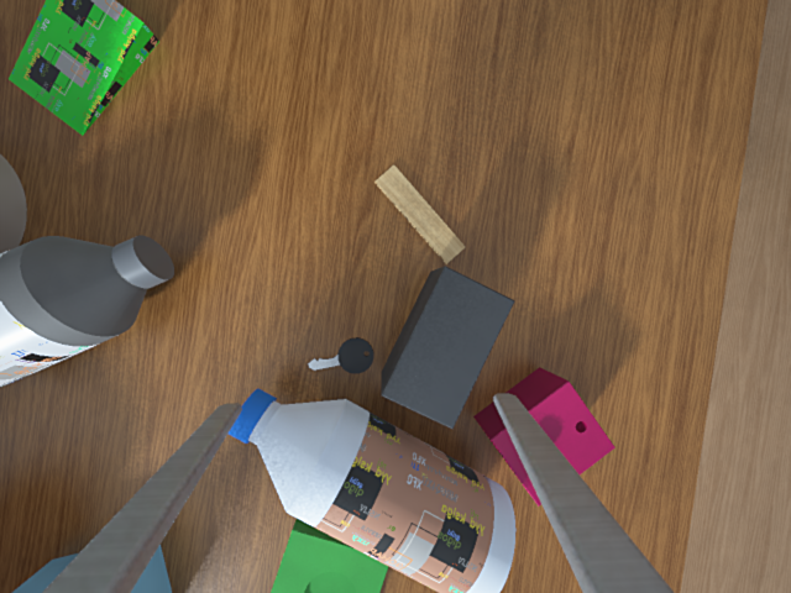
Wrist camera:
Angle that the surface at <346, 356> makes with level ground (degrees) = 0
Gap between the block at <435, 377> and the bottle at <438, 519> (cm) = 2
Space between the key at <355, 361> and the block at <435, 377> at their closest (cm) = 1
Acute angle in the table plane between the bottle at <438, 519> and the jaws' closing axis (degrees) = 32
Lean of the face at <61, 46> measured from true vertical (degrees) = 80
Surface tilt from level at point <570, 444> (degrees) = 0
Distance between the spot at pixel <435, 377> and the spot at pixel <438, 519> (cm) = 8
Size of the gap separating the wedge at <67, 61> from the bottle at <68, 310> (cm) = 8
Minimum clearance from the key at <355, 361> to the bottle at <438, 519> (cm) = 2
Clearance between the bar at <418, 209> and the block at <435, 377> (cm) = 1
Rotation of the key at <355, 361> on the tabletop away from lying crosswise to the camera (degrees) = 29
